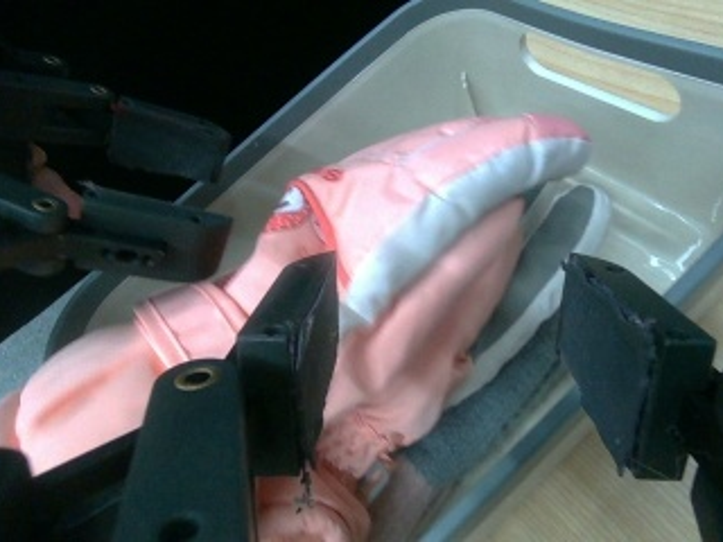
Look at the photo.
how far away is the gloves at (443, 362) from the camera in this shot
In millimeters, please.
159 millimeters
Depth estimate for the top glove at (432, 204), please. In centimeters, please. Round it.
14 centimeters
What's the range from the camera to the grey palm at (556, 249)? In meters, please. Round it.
0.19 meters
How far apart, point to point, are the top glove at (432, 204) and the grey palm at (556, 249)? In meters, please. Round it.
0.07 meters
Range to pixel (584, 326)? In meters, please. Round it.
0.09 meters
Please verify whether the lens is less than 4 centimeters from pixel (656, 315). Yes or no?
no
